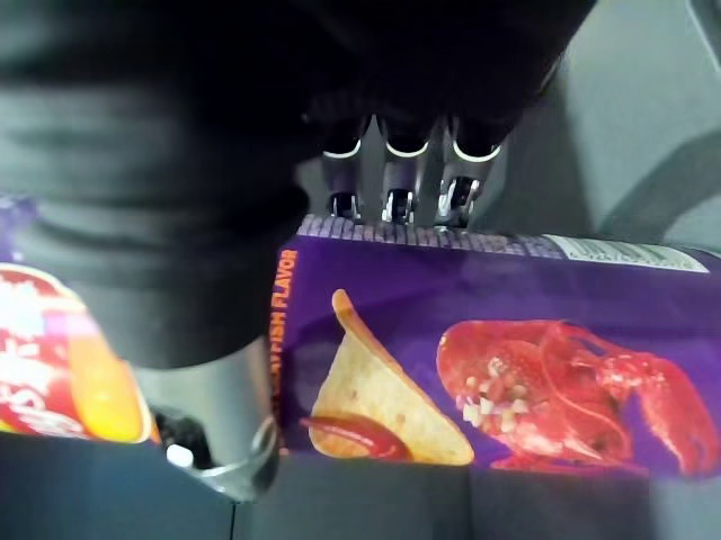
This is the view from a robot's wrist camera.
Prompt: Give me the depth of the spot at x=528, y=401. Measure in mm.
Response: Close to 86 millimeters.

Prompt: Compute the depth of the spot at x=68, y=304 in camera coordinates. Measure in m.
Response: It's about 0.080 meters away.

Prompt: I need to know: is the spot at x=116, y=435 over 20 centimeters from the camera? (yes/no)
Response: no

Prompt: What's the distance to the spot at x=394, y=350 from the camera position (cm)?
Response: About 8.8 centimeters from the camera.

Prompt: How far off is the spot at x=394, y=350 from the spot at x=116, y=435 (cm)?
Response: 7.9 centimeters or so.

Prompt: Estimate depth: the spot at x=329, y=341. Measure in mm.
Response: Depth: 88 millimeters.

